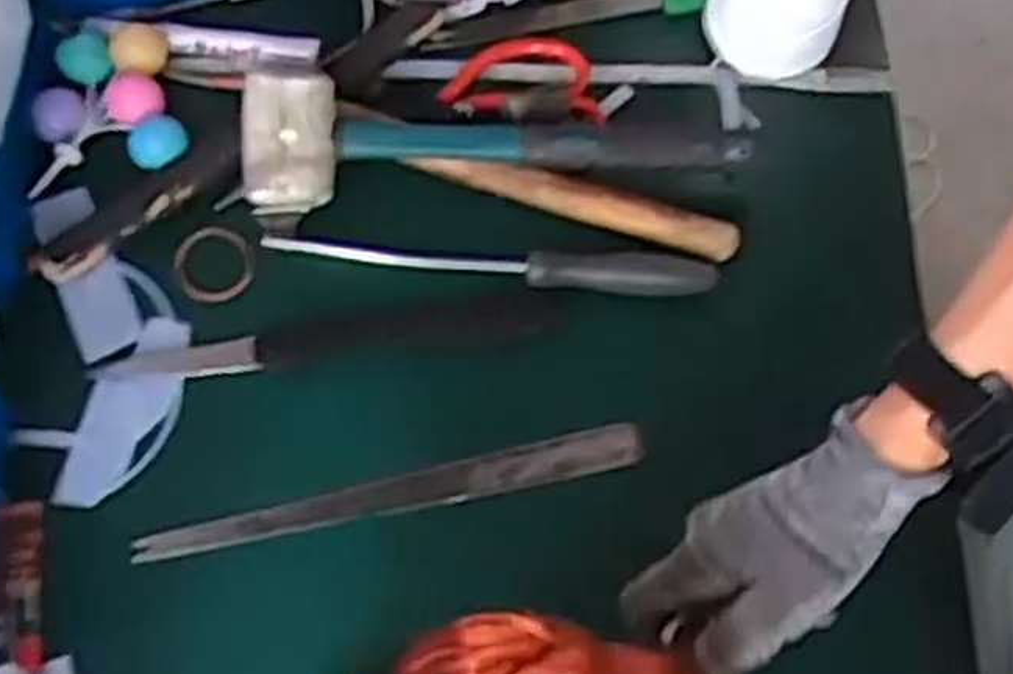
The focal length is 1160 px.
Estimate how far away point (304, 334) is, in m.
0.619
